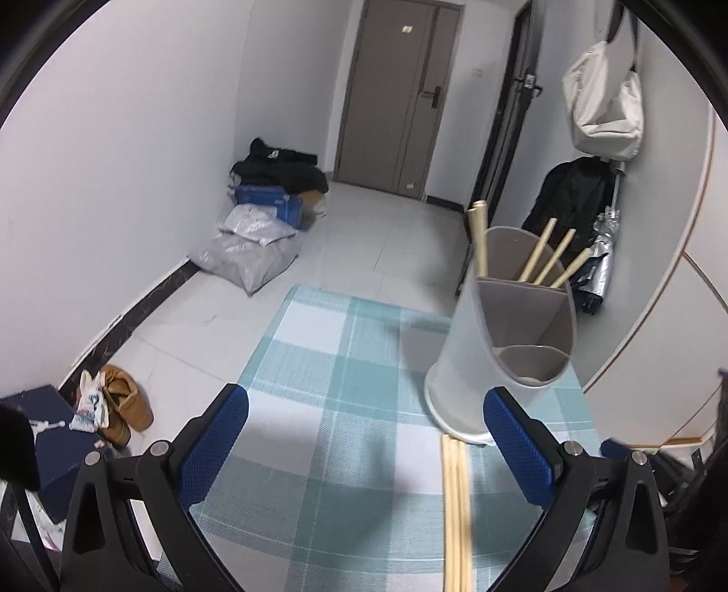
> What distance separates pixel [531, 152] from the camera? Round it.
~0.84 m
> Looking at this photo, is pixel [152, 422] or pixel [445, 485] farther from where the picture was taken?
pixel [152, 422]
> How far are pixel [422, 157] and pixel [445, 485] from each other? Round it.
~2.51 m
> Pixel [187, 181] or pixel [307, 91], which one's closer?
pixel [187, 181]
> Compute the depth of pixel [422, 157] in camera coordinates. Round it.
~2.17 m
> From where this photo was taken, how far away is pixel [323, 168]? Round it.
~2.34 m
